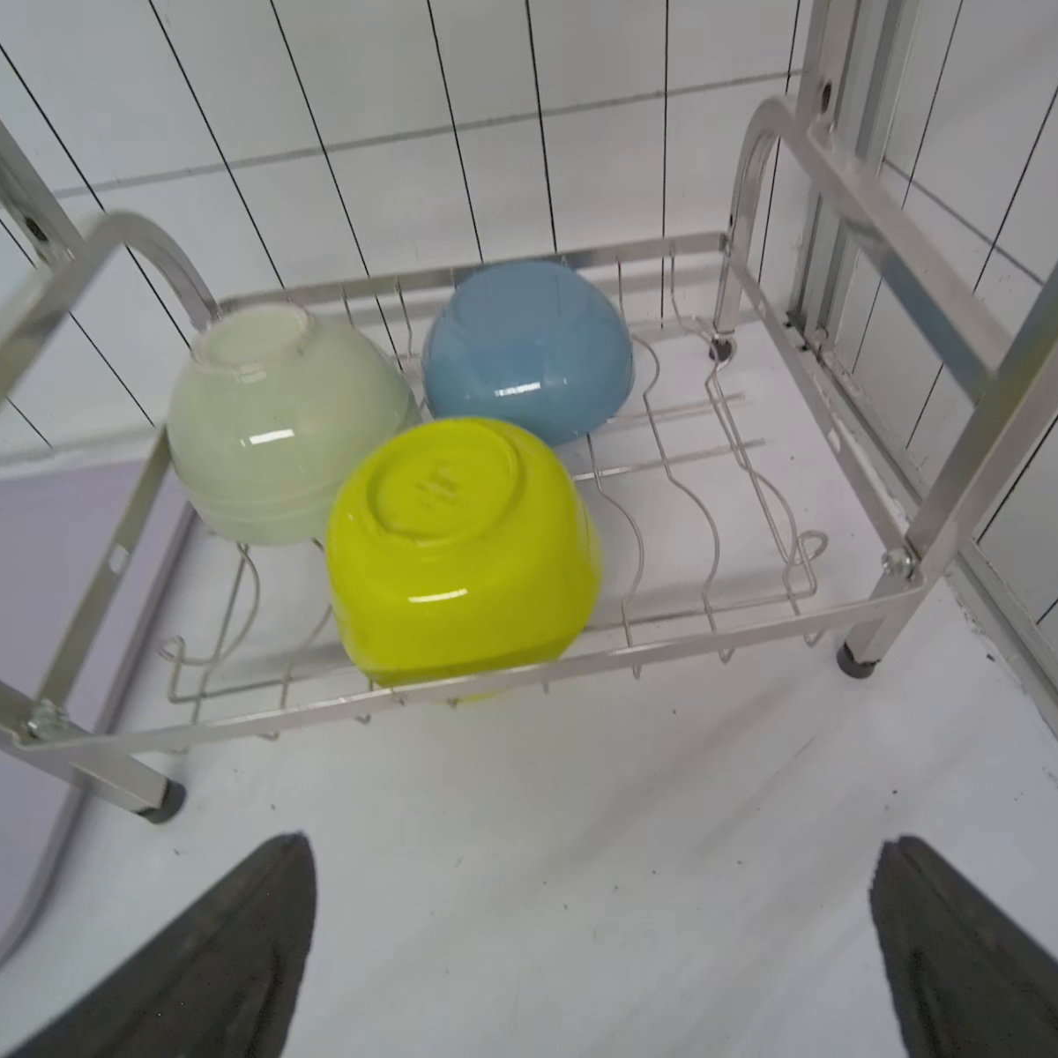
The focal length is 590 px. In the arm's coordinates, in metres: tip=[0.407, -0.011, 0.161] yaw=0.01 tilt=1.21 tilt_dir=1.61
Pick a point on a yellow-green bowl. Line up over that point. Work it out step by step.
Yellow-green bowl: pixel (458, 549)
Where the gripper would land: (638, 996)
Offset right in the picture ≈ -0.052 m
Offset up in the picture ≈ 0.099 m
Picture right, in the arm's axes = (cos(yaw), sin(yaw)) = (cos(0.01), sin(0.01)) = (1.000, 0.010)
Picture up, in the arm's axes = (-sin(yaw), cos(yaw)) = (-0.010, 1.000)
Move = offset right × picture right + offset up × picture up = -0.052 × (1.000, 0.010) + 0.099 × (-0.010, 1.000) = (-0.053, 0.098) m
Target = tip + move = (0.407, -0.011) + (-0.053, 0.098) = (0.354, 0.087) m
Distance to move = √((-0.053)² + 0.098²) = 0.111 m
Lined up before the move (within 0.02 m)? 0.111 ≥ 0.02, so no
